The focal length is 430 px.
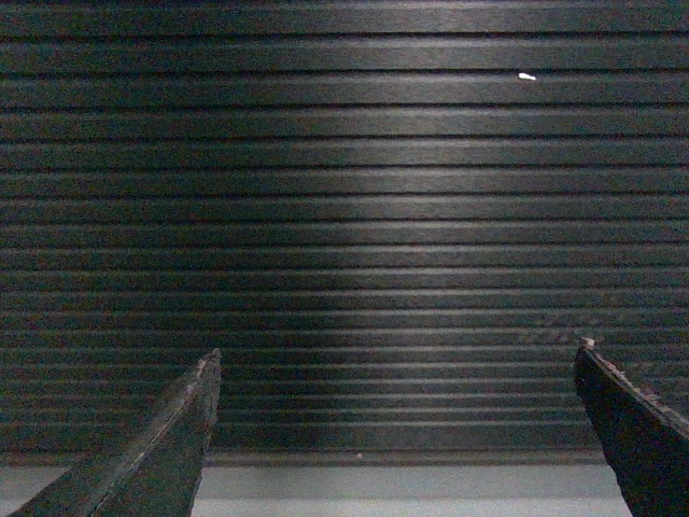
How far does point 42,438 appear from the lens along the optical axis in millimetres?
460

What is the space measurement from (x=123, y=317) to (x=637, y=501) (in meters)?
0.403

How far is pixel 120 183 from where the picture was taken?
32.5cm

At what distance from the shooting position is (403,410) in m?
0.456

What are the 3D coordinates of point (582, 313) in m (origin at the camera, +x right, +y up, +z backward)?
(0.207, -0.042, -0.389)

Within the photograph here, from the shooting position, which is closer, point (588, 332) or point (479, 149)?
point (479, 149)

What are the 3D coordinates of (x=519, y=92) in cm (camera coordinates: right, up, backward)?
(11.4, 12.2, -29.8)

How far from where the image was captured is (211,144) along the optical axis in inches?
12.26

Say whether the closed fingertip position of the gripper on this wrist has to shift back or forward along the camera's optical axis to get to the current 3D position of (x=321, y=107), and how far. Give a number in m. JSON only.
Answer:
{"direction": "forward", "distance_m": 0.202}

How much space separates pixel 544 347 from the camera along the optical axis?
1.354 ft

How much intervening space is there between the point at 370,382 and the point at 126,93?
1.071ft

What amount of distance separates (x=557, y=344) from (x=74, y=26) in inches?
18.08

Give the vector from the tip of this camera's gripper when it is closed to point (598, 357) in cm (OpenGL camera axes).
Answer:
(4.3, 0.4, 0.9)

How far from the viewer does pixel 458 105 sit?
0.306 meters

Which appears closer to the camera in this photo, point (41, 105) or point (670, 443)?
point (670, 443)

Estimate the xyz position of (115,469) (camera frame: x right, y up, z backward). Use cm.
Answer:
(-3.7, -3.1, -6.5)

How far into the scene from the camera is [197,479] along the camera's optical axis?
3.49 inches

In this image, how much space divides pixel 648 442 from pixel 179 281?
1.170ft

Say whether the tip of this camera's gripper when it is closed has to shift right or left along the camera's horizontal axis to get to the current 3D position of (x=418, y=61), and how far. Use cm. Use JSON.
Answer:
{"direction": "right", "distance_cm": 3.4}

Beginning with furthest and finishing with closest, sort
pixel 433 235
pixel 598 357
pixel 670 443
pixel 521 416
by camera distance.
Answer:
pixel 521 416, pixel 433 235, pixel 598 357, pixel 670 443

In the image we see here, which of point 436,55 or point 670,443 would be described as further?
point 436,55

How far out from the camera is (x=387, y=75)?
0.294 m

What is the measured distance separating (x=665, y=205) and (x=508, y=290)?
0.136m

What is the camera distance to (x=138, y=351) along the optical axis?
407 mm

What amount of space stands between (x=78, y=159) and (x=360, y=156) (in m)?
0.209

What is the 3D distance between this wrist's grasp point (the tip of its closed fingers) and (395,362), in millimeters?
332

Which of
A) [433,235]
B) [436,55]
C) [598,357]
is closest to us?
[598,357]
